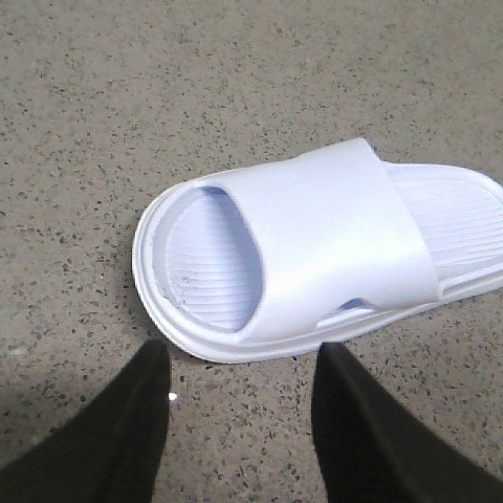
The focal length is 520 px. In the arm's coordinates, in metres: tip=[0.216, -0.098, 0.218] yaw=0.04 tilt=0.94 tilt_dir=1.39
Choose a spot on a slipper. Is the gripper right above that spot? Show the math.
Slipper: at (275, 259)
Going straight down, the gripper lands at: (155, 451)
Error right in the image ≈ 0.034 m
Error up in the image ≈ 0.071 m
Image right, in the arm's axes = (cos(yaw), sin(yaw)) = (cos(0.04), sin(0.04)) = (0.999, 0.040)
Image up, in the arm's axes = (-sin(yaw), cos(yaw)) = (-0.040, 0.999)
Move = error right · image right + error up · image up = 0.034 · (0.999, 0.040) + 0.071 · (-0.040, 0.999) = (0.031, 0.072) m
Goal = tip + move = (0.216, -0.098) + (0.031, 0.072) = (0.247, -0.026) m
Distance to move = √(0.031² + 0.072²) = 0.078 m
Lined up (within 0.02 m)? 0.078 ≥ 0.02, so no
